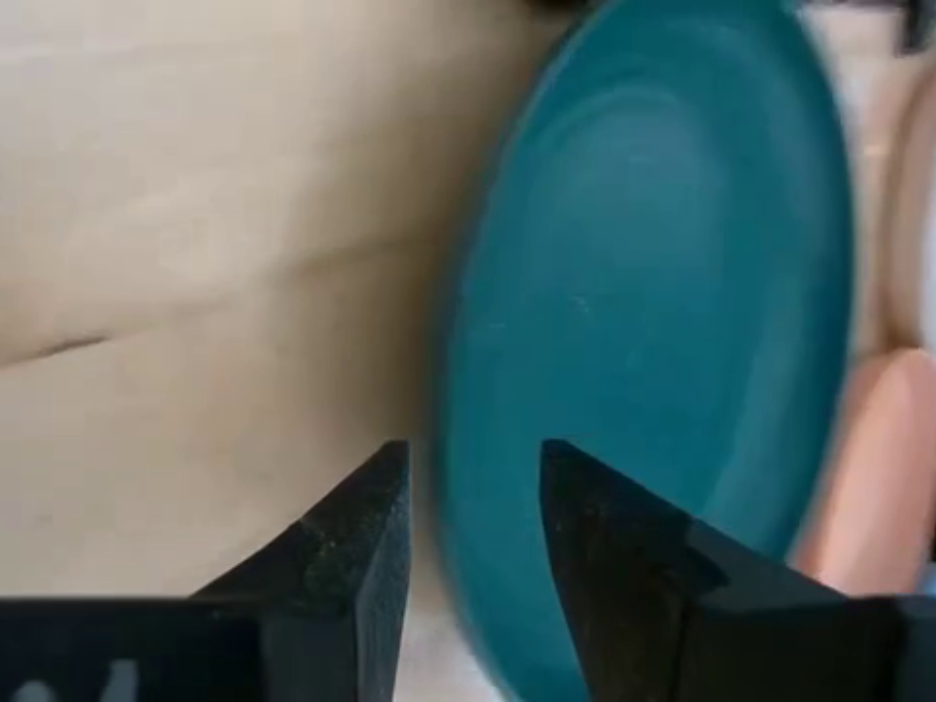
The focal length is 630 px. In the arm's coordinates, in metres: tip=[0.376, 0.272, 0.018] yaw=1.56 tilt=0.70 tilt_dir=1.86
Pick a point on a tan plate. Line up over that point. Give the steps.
Tan plate: at (870, 527)
Spot straight below the gripper: (381, 425)
Error right in the image ≈ 0.349 m
Error up in the image ≈ -0.123 m
Image right, in the arm's axes = (cos(yaw), sin(yaw)) = (cos(1.56), sin(1.56)) = (0.011, 1.000)
Image up, in the arm's axes = (-sin(yaw), cos(yaw)) = (-1.000, 0.011)
Move = error right × image right + error up × image up = 0.349 × (0.011, 1.000) + (-0.123) × (-1.000, 0.011) = (0.127, 0.348) m
New position = tip + move = (0.376, 0.272) + (0.127, 0.348) = (0.503, 0.620) m
Length of the move = √(0.127² + 0.348²) = 0.370 m
Already lined up (within 0.02 m)? 0.370 ≥ 0.02, so no
